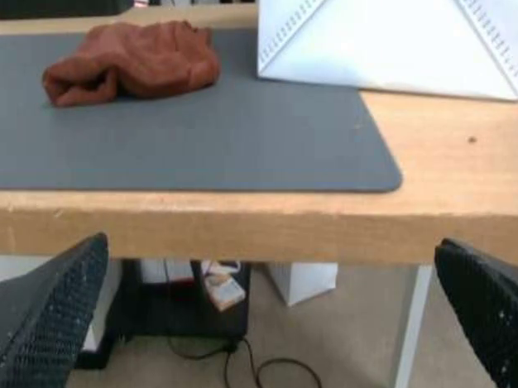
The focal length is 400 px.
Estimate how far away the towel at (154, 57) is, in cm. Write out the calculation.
Real size ≈ 13.4 cm
Edge pixels: (46, 68), (216, 52)
Apparent size = √((216 - 46)² + (68 - 52)²) = 171 px
Depth = focal length × real size / apparent size = 400 × 13.4 / 171 = 31.3 cm
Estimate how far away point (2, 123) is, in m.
0.285
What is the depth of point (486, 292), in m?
0.098
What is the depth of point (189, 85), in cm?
32.3
